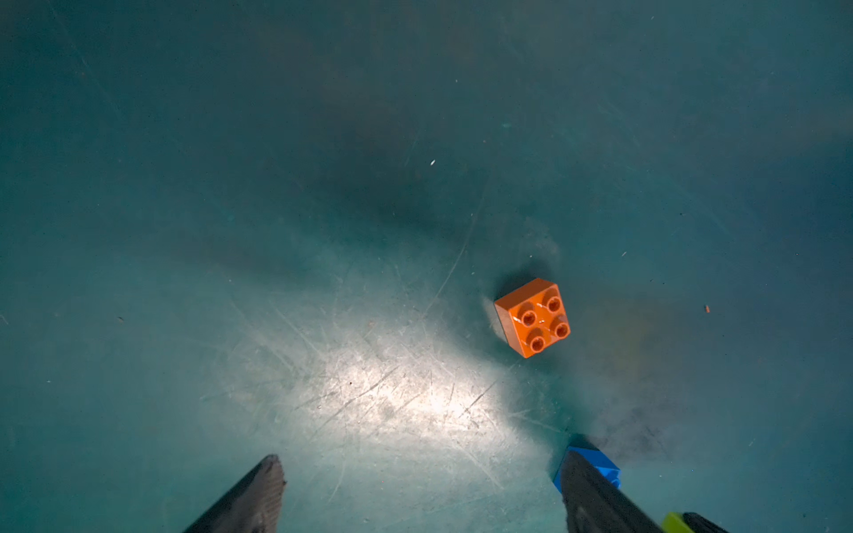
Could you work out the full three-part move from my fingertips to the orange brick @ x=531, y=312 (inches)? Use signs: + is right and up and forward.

[2, 0, 3]

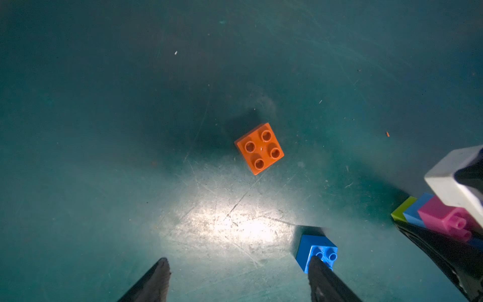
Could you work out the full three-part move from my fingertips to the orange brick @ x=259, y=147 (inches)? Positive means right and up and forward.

[1, 1, 3]

